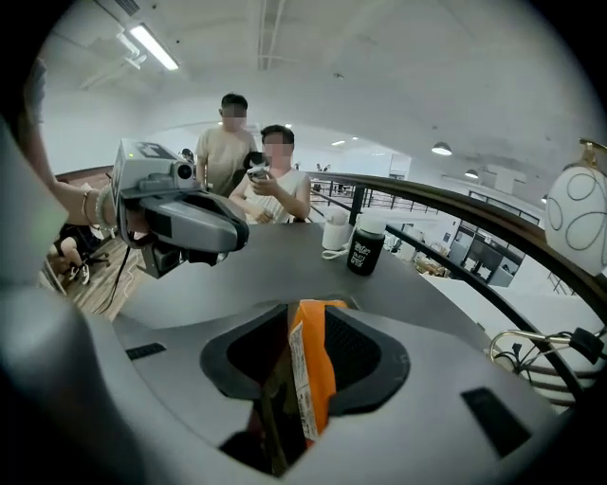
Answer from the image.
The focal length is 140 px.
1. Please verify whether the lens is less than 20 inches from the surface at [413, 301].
yes
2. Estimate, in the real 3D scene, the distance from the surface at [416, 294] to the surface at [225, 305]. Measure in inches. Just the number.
17.7
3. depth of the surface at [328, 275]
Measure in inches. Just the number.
14.3
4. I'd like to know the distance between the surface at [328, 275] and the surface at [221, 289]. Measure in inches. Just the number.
10.2
